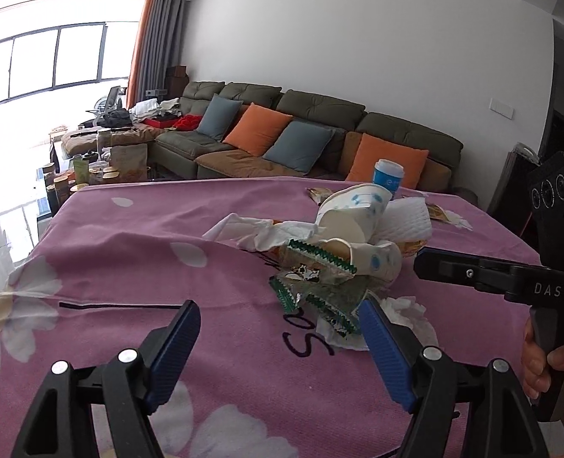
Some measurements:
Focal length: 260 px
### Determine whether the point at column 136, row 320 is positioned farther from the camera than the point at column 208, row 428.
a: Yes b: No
a

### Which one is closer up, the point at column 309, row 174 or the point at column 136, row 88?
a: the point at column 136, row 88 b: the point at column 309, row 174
b

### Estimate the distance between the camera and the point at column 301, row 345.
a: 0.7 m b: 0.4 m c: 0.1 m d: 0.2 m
d

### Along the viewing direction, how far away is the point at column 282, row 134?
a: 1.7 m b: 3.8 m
a

